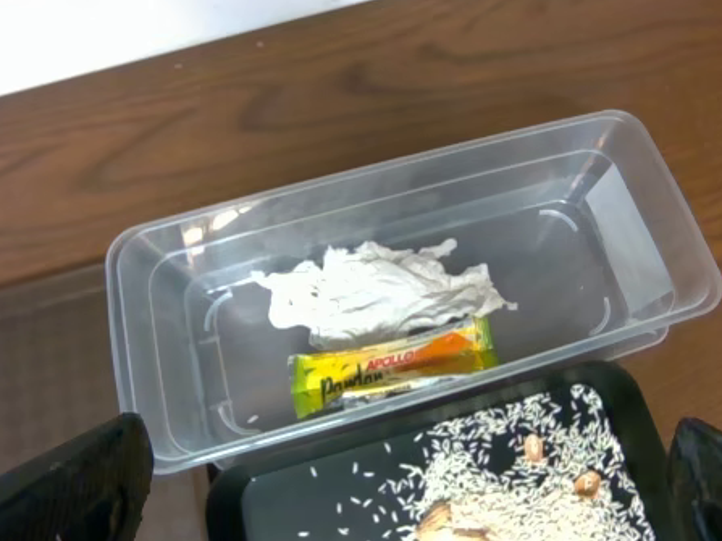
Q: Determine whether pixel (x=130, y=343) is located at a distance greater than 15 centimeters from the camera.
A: Yes.
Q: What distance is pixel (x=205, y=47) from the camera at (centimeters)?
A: 47.3 centimeters.
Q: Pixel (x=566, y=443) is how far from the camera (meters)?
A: 0.343 meters.
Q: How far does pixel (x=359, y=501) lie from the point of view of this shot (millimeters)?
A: 340 millimeters.
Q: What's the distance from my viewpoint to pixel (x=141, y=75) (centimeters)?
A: 46.6 centimeters.
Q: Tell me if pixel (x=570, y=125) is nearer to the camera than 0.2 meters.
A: No.
